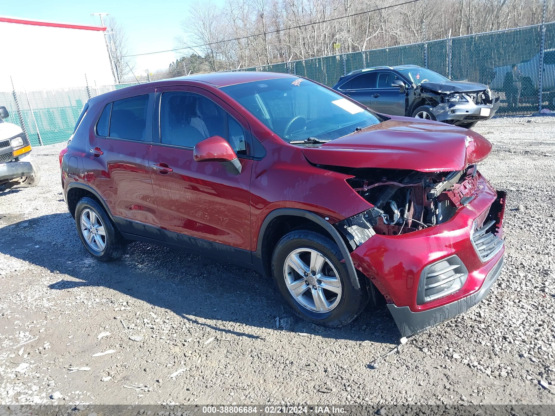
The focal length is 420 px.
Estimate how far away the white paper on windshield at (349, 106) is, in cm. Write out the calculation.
Opposite edges: (331, 101), (364, 110)
Physical size ≈ 33.7 cm
Size in the image = √((364 - 331)² + (110 - 101)²) = 34 px
Distance = focal length × physical size / size in the image = 420 × 33.7 / 34 = 416.3 cm
